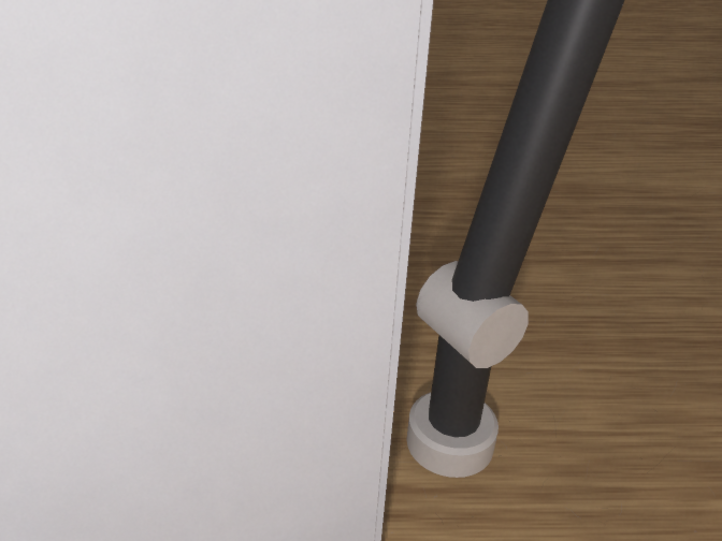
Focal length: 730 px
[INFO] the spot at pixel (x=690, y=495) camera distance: 24.1 inches
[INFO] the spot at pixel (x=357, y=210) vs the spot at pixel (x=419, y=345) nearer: the spot at pixel (x=357, y=210)
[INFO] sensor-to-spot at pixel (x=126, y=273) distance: 11.7 inches
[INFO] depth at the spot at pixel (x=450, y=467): 23.8 inches
